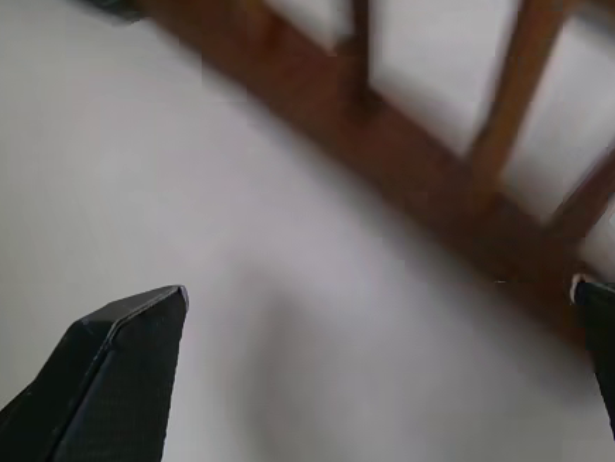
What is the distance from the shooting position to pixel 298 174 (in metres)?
0.170

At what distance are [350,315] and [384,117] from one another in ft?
0.177

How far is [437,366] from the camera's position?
14.0 cm

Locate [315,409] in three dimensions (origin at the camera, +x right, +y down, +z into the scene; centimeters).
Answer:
(0.2, 4.4, 13.6)

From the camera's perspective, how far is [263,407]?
0.444 feet

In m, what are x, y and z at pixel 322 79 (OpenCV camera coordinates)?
(0.004, -0.042, 0.157)

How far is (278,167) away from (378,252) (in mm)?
41

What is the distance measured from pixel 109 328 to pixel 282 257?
0.283ft

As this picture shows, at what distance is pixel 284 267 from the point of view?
155 mm

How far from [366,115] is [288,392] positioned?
0.076 m

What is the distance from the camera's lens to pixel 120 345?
72mm

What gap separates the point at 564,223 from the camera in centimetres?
12.4

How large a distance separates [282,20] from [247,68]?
17mm

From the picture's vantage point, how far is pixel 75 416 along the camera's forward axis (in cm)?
6.0

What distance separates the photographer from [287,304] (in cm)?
14.9

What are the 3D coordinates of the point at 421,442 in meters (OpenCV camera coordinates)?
(0.027, 0.051, 0.130)

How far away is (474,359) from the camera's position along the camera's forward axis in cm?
13.9
